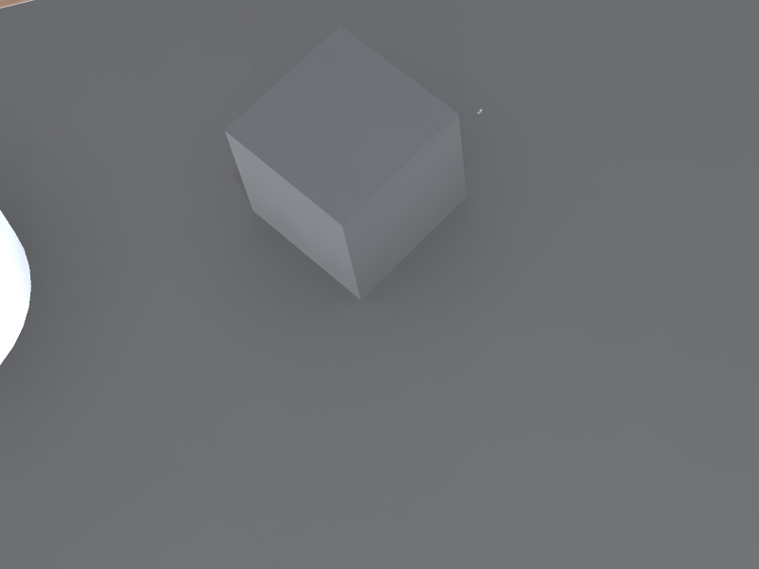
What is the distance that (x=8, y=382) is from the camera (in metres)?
0.451

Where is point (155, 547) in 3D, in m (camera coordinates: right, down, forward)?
(-0.061, 0.072, 0.424)

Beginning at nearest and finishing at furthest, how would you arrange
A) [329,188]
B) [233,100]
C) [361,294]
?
[329,188]
[361,294]
[233,100]

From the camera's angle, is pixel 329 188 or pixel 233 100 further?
pixel 233 100

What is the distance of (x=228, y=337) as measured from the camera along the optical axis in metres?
0.451

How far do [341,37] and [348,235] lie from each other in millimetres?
60

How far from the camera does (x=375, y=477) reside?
427 millimetres

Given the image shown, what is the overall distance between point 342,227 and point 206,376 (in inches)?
2.63

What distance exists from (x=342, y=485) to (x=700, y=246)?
0.124m

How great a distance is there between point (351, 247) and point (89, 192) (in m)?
0.099

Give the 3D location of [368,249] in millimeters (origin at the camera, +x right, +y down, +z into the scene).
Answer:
(-3, -10, 434)

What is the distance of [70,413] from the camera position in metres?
0.445

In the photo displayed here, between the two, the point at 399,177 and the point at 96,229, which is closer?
the point at 399,177

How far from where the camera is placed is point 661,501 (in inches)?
16.39

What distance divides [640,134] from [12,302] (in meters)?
0.192

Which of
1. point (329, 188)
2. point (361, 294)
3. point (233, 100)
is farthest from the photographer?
point (233, 100)

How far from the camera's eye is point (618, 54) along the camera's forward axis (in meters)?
0.480

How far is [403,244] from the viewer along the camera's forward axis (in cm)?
45.0

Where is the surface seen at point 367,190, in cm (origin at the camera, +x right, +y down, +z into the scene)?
(-0.3, -2.5, 41.5)

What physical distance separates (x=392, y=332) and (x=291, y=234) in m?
0.042

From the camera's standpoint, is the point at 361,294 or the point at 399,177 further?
the point at 361,294

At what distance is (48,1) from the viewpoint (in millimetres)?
512

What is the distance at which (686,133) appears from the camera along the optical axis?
1.528 feet
